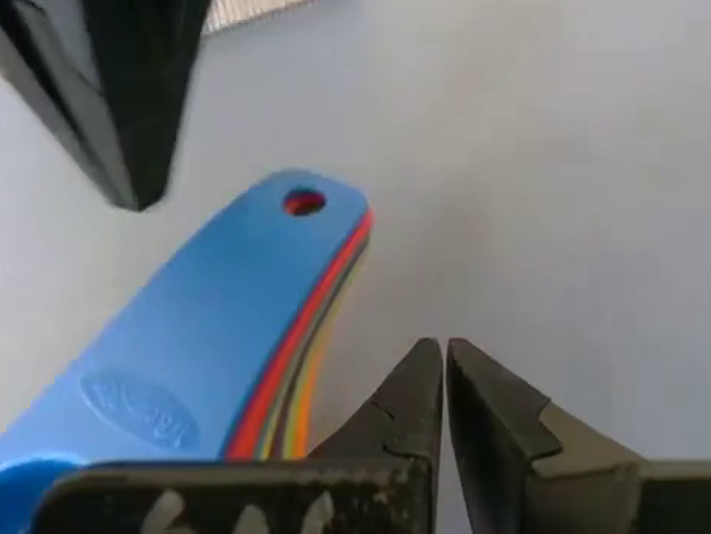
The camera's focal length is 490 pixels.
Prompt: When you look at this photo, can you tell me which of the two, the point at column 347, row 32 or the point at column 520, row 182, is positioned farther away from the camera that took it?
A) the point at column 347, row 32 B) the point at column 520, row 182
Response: A) the point at column 347, row 32

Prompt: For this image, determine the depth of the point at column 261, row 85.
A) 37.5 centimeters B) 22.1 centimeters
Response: B) 22.1 centimeters

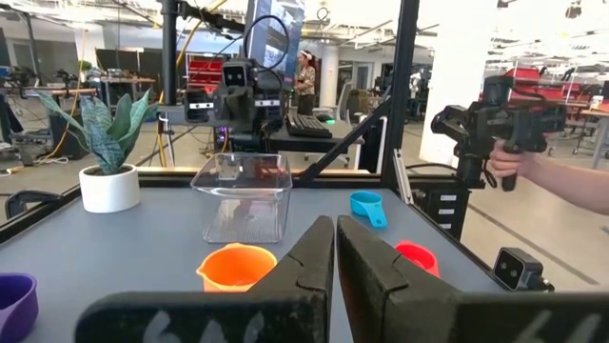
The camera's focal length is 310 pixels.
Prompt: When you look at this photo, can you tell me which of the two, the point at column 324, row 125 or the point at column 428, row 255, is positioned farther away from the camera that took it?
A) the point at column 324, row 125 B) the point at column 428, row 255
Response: A) the point at column 324, row 125

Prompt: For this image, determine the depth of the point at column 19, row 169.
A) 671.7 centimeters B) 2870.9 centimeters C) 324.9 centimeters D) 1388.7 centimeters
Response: C) 324.9 centimeters

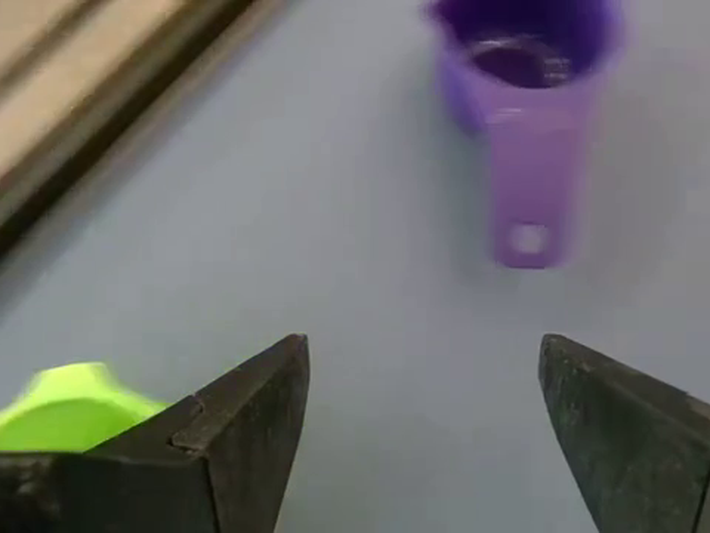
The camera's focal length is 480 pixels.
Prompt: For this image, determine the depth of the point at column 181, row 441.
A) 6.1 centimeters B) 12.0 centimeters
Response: A) 6.1 centimeters

